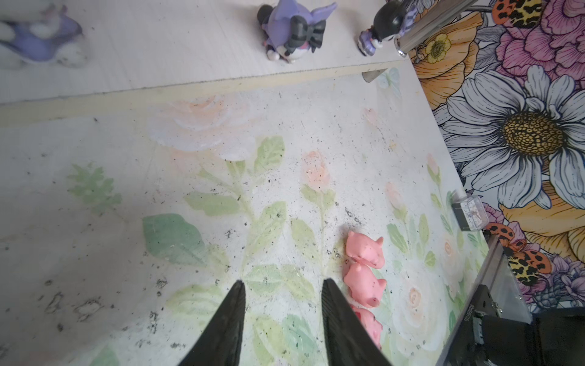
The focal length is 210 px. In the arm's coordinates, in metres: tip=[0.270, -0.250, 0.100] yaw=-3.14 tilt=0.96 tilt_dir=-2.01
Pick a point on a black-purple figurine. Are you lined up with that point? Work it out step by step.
Black-purple figurine: at (393, 20)
Going straight down, the gripper lands at: (225, 281)
Offset right in the picture ≈ 0.118 m
Offset up in the picture ≈ 0.230 m
Picture right, in the arm's axes = (cos(yaw), sin(yaw)) = (cos(-3.14), sin(-3.14)) = (-1.000, -0.002)
Picture up, in the arm's axes = (-sin(yaw), cos(yaw)) = (0.002, -1.000)
Move = offset right × picture right + offset up × picture up = 0.118 × (-1.000, -0.002) + 0.230 × (0.002, -1.000) = (-0.118, -0.230) m
Target = tip + move = (0.270, -0.250) + (-0.118, -0.230) = (0.152, -0.480) m
Distance to move = √((-0.118)² + (-0.230)²) = 0.259 m
Lined up (within 0.02 m)? 0.259 ≥ 0.02, so no
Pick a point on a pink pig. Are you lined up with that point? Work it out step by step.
Pink pig: at (364, 249)
Going straight down, the gripper lands at: (225, 281)
Offset right in the picture ≈ 0.140 m
Offset up in the picture ≈ 0.024 m
Picture right, in the arm's axes = (cos(yaw), sin(yaw)) = (cos(-3.14), sin(-3.14)) = (-1.000, -0.002)
Picture up, in the arm's axes = (-sin(yaw), cos(yaw)) = (0.002, -1.000)
Move = offset right × picture right + offset up × picture up = 0.140 × (-1.000, -0.002) + 0.024 × (0.002, -1.000) = (-0.140, -0.024) m
Target = tip + move = (0.270, -0.250) + (-0.140, -0.024) = (0.130, -0.274) m
Distance to move = √((-0.140)² + (-0.024)²) = 0.142 m
Lined up (within 0.02 m)? 0.142 ≥ 0.02, so no
